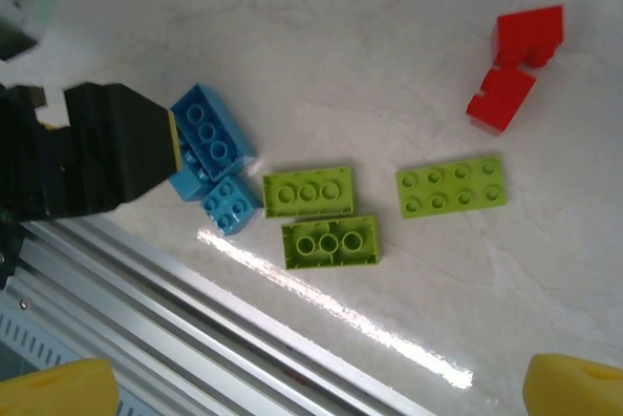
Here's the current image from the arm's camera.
Can you tell me which way the gripper should slide sideways to line up with the lime green brick @ (x=465, y=185)?
Right
Is 11 cm forward too far, in the sense that the gripper's fingertips would go past the lime green brick @ (x=465, y=185)? Reply YES or NO.
NO
is the red lego @ (x=528, y=37) right of my fingertips? Reply YES or NO.
YES
Looking from the lime green brick @ (x=465, y=185) in the image, is the red lego @ (x=528, y=37) up or down?
Up
Picture the gripper moving 30 cm forward the way it points: would its fingertips end up short of the red lego @ (x=528, y=37)? Reply YES or NO.
NO
